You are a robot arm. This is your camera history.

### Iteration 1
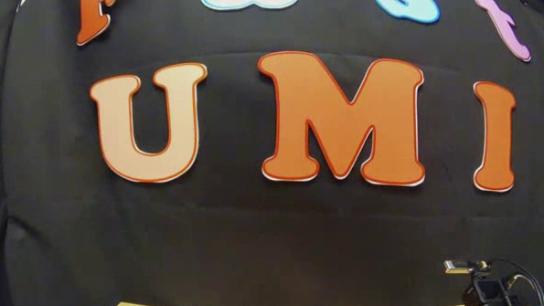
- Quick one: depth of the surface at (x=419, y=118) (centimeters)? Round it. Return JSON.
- {"value_cm": 60}
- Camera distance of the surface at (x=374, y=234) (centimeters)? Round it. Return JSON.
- {"value_cm": 63}
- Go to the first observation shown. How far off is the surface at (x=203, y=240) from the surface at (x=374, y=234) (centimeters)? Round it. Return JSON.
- {"value_cm": 40}

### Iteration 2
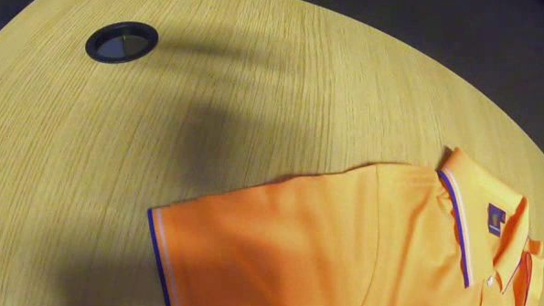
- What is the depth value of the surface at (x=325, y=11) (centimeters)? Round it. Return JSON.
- {"value_cm": 26}

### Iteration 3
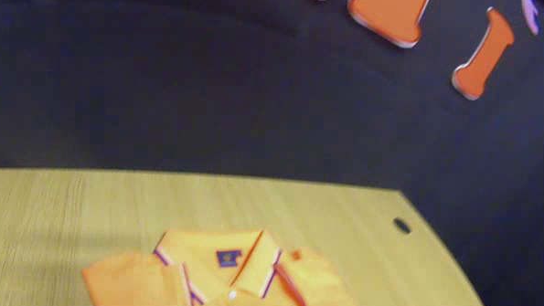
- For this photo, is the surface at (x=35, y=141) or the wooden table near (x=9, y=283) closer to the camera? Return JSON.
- {"value": "wooden table near (x=9, y=283)"}

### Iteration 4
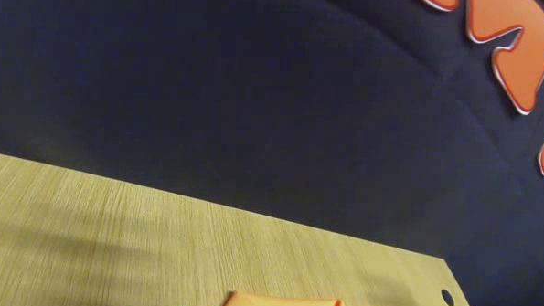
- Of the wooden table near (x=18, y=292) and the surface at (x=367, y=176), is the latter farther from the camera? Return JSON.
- {"value": true}
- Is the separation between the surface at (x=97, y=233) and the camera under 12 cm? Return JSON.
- {"value": false}
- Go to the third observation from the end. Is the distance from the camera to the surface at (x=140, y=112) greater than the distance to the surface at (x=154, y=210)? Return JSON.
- {"value": true}
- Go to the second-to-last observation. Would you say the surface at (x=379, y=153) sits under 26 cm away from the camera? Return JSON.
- {"value": false}
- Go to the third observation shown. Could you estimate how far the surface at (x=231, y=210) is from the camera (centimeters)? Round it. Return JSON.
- {"value_cm": 46}
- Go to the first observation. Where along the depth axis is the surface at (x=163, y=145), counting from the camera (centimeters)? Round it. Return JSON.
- {"value_cm": 63}
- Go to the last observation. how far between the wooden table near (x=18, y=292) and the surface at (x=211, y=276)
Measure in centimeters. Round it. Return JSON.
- {"value_cm": 20}
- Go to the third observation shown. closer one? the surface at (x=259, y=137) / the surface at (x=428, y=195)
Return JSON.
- {"value": "surface at (x=259, y=137)"}
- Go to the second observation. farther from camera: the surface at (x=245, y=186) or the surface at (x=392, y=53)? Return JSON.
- {"value": "surface at (x=392, y=53)"}
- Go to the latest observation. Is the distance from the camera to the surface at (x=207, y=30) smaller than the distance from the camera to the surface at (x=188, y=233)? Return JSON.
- {"value": true}
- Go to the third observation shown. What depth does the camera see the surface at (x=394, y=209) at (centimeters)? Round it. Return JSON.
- {"value_cm": 68}
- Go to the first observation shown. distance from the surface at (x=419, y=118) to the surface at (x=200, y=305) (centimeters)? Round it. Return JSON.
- {"value_cm": 73}
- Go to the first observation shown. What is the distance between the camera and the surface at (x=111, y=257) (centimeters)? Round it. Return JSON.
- {"value_cm": 64}
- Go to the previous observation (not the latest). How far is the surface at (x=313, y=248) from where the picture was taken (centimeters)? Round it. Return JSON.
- {"value_cm": 44}
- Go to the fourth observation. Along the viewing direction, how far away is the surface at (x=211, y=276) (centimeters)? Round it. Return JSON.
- {"value_cm": 27}
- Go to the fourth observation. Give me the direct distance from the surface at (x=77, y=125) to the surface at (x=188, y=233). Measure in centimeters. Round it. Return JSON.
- {"value_cm": 19}
